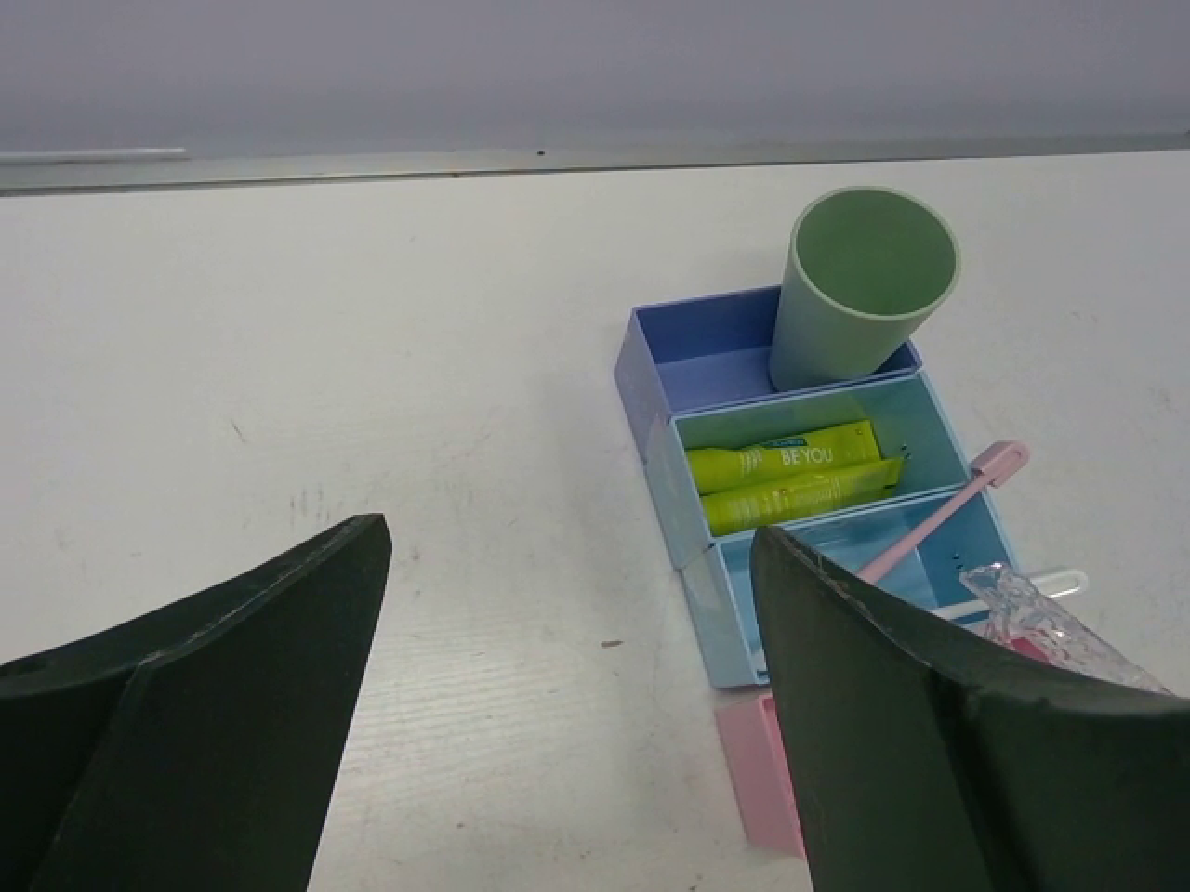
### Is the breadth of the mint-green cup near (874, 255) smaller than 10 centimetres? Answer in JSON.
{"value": true}

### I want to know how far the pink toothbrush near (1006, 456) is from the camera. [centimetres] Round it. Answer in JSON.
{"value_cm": 41}

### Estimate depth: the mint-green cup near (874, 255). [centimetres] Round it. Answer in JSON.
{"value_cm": 43}

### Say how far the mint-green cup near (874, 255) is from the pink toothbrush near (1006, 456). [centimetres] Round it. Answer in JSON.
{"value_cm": 14}

